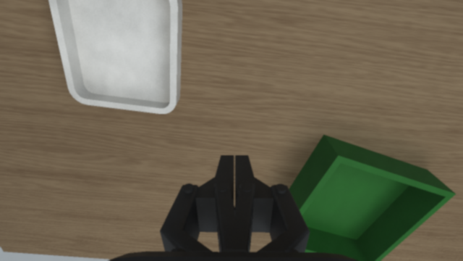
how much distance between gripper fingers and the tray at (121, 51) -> Looks like 15.6 centimetres.
